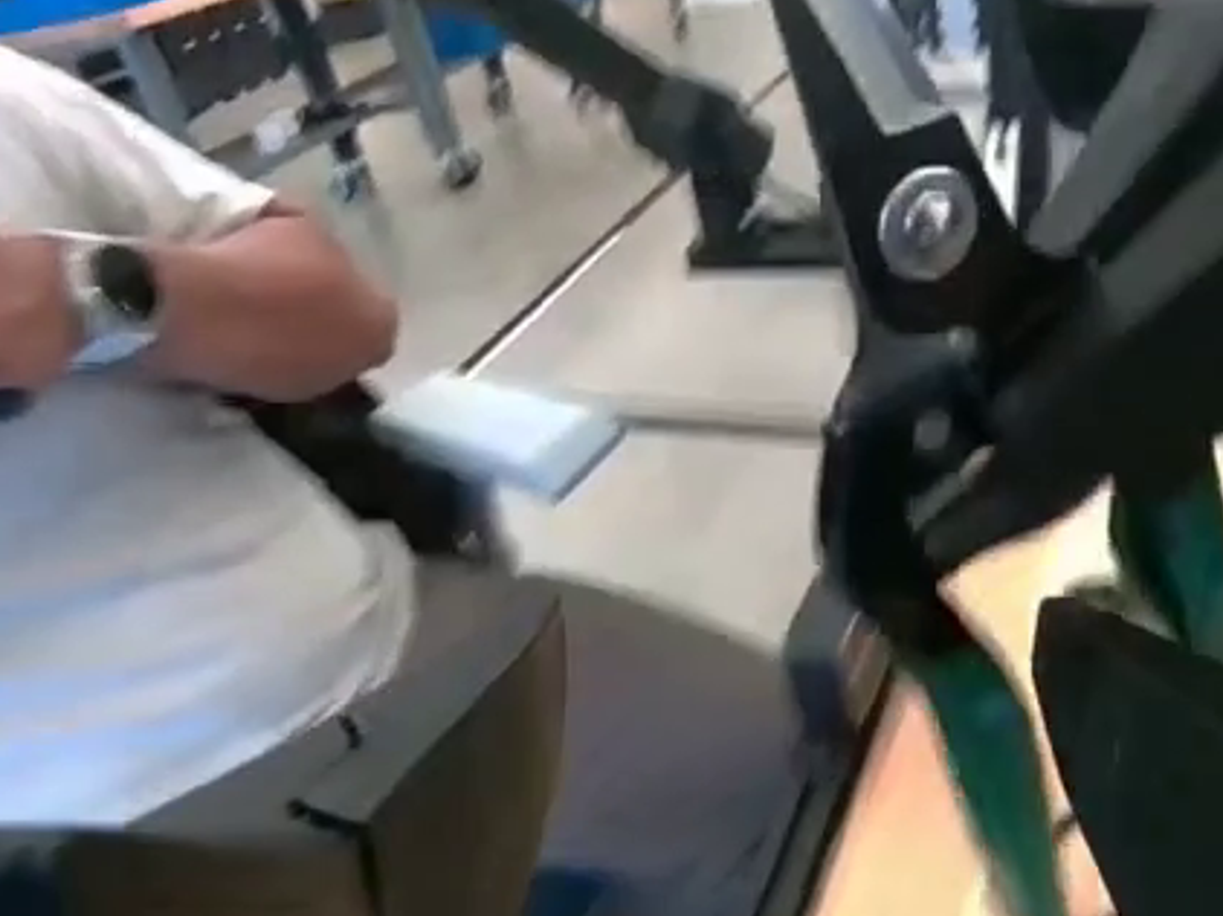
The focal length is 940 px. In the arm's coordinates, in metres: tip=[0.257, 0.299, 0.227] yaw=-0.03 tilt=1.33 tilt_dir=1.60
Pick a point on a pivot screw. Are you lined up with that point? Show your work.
Pivot screw: at (928, 218)
Where the gripper would land, going straight down: (814, 639)
Offset right in the image ≈ 0.018 m
Offset up in the image ≈ 0.004 m
Image right, in the arm's axes = (cos(yaw), sin(yaw)) = (cos(-0.03), sin(-0.03)) = (1.000, -0.030)
Image up, in the arm's axes = (-sin(yaw), cos(yaw)) = (0.030, 1.000)
Move = offset right * image right + offset up * image up = 0.018 * (1.000, -0.030) + 0.004 * (0.030, 1.000) = (0.018, 0.003) m
Target = tip + move = (0.257, 0.299) + (0.018, 0.003) = (0.275, 0.302) m
Distance to move = sqrt(0.018^2 + 0.003^2) = 0.018 m
Lined up (within 0.02 m)? 0.018 < 0.02, so yes
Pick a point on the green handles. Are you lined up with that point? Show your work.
Green handles: at (989, 760)
Where the gripper would land, going straight down: (814, 639)
Offset right in the image ≈ 0.017 m
Offset up in the image ≈ -0.005 m
Image right, in the arm's axes = (cos(yaw), sin(yaw)) = (cos(-0.03), sin(-0.03)) = (1.000, -0.030)
Image up, in the arm's axes = (-sin(yaw), cos(yaw)) = (0.030, 1.000)
Move = offset right * image right + offset up * image up = 0.017 * (1.000, -0.030) + (-0.005) * (0.030, 1.000) = (0.017, -0.006) m
Target = tip + move = (0.257, 0.299) + (0.017, -0.006) = (0.274, 0.293) m
Distance to move = sqrt(0.017^2 + (-0.006)^2) = 0.018 m
Lined up (within 0.02 m)? 0.018 < 0.02, so yes
